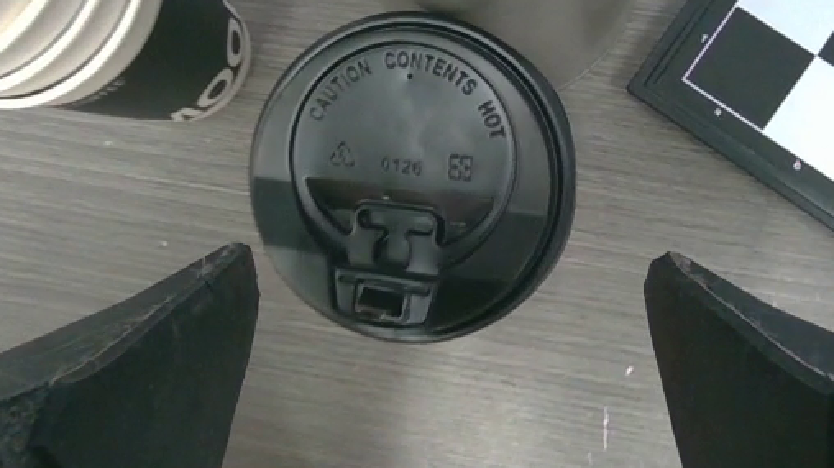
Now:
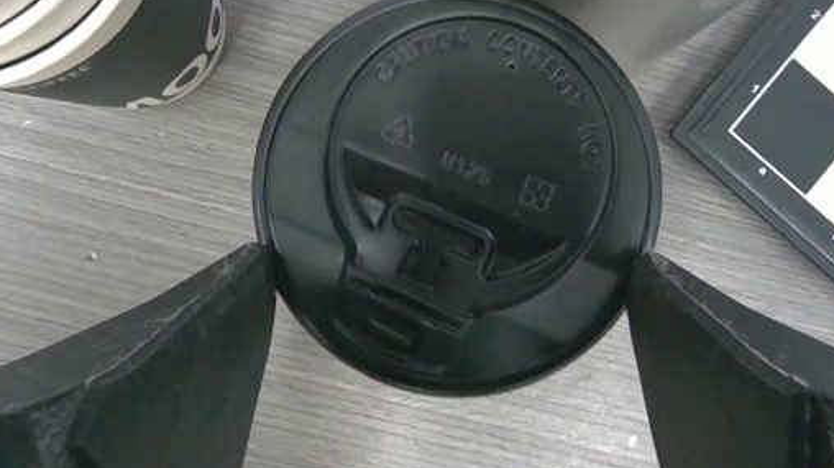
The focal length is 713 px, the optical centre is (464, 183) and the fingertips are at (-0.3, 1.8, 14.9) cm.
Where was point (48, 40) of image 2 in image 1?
[78, 64]
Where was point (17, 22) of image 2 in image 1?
[50, 52]
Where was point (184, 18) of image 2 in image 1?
[204, 41]
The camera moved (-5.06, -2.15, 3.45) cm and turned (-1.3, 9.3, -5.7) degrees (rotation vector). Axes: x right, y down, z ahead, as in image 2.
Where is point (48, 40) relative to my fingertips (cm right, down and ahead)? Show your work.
Match in image 1: (78, 64)
Lens distortion: small
Corrected for the turn = (78, 64) rotated by (1.3, -9.3, 5.7) degrees = (-73, -15)
Shift in x = -73 - 48 = -121 px
Pixels from centre = -73 - 464 = -537 px
Depth = (focal length * move right - pixels from centre * move ahead) / shift = (713 * (-5.06) - (-537) * 3.45) / (-121) = (-3607.78 - (-1852.65)) / (-121) = -1755.13 / (-121) = 14.5 cm
Right of the camera = (x - centre x) * depth / focal length = (48 - 464) * 14.5 / 713 = -8.5 cm
Down from the camera = (y - centre y) * depth / focal length = (40 - 183) * 14.5 / 713 = -2.9 cm
From the fingertips = (right, down, depth) - fingertips = (-8.5, -2.9, 14.5) - (-0.3, 1.8, 14.9) = (-8.2, -4.7, -0.4) cm
Is that point where the fingertips would close? no
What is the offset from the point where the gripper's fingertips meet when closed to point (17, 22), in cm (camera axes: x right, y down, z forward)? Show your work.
Match in image 1: (50, 52)
Lens distortion: small
Corrected for the turn = (50, 52) rotated by (1.3, -9.3, 5.7) degrees = (-107, -33)
Shift in x = -107 - 17 = -124 px
Pixels from centre = -107 - 464 = -571 px
Depth = (focal length * move right - pixels from centre * move ahead) / shift = (713 * (-5.06) - (-571) * 3.45) / (-124) = (-3607.78 - (-1969.95)) / (-124) = -1637.83 / (-124) = 13.2 cm
Right of the camera = (x - centre x) * depth / focal length = (17 - 464) * 13.2 / 713 = -8.3 cm
Down from the camera = (y - centre y) * depth / focal length = (22 - 183) * 13.2 / 713 = -3.0 cm
From the fingertips = (right, down, depth) - fingertips = (-8.3, -3.0, 13.2) - (-0.3, 1.8, 14.9) = (-8.0, -4.8, -1.7) cm
Is that point where the fingertips would close? no
